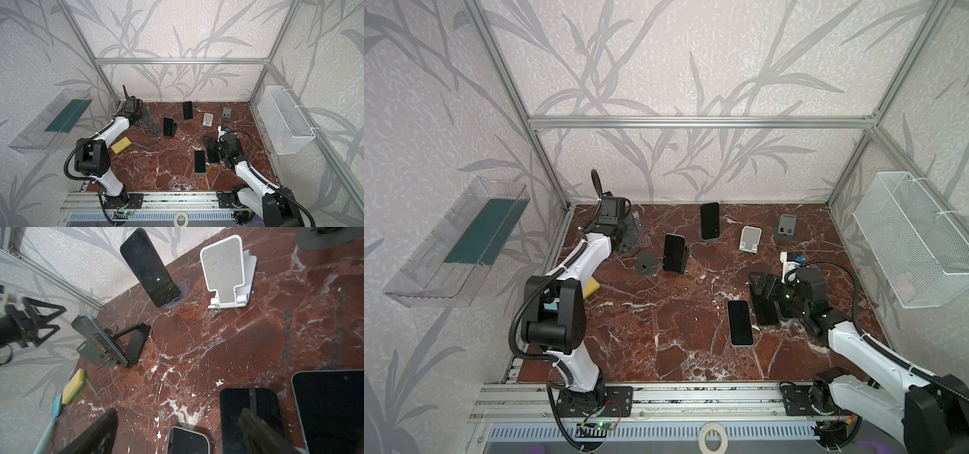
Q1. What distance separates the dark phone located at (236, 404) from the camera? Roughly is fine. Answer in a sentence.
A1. The dark phone located at (236, 404) is at a depth of 18 centimetres.

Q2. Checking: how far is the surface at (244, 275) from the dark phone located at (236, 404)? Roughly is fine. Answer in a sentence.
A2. The surface at (244, 275) and the dark phone located at (236, 404) are 18 centimetres apart.

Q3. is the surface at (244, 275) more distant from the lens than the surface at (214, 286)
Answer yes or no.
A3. no

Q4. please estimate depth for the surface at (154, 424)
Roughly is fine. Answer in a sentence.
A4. By my estimate, the surface at (154, 424) is 25 centimetres from the camera.

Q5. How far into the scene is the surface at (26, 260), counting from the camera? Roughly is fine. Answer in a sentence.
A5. Measured from the camera, the surface at (26, 260) is 57 centimetres away.

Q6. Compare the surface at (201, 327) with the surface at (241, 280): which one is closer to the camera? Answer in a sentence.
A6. Between the surface at (201, 327) and the surface at (241, 280), the one closer to the camera is the surface at (241, 280).

